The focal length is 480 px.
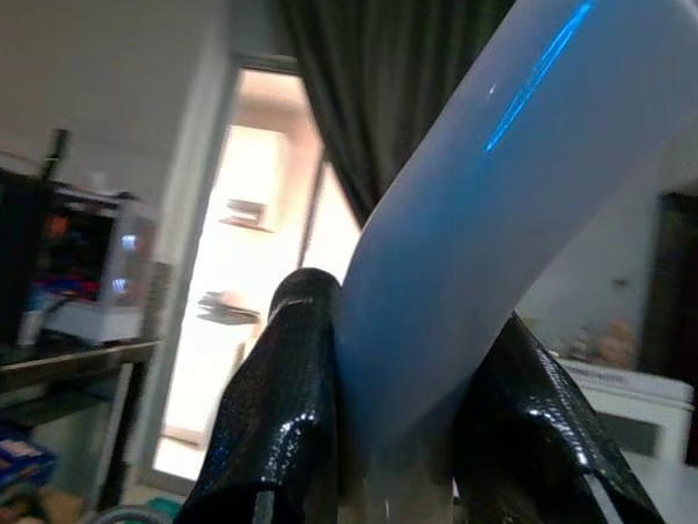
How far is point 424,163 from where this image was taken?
0.204 feet

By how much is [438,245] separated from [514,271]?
0.035 feet

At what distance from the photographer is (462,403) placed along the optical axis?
0.07 m

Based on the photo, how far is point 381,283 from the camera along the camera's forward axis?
6.2 centimetres

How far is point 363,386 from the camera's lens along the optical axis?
0.216 feet

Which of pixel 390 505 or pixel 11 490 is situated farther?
pixel 11 490

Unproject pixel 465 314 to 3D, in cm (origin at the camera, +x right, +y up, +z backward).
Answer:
(1.5, -0.7, -6.1)

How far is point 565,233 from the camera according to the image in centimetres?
6.1

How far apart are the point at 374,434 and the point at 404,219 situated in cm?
3.1

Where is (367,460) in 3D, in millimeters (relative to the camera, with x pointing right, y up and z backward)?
(3, -29, -69)

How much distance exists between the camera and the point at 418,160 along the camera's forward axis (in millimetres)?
64

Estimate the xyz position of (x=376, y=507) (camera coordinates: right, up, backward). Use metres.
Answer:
(0.004, -0.036, -0.071)

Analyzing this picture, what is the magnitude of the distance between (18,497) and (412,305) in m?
1.19

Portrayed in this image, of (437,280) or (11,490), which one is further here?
(11,490)

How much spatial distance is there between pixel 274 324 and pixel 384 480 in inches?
1.10

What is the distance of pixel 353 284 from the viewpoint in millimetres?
65

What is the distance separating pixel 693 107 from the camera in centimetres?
6.2

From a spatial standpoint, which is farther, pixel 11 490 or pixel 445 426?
pixel 11 490

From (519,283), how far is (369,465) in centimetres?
3.4

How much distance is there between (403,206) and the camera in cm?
6.2
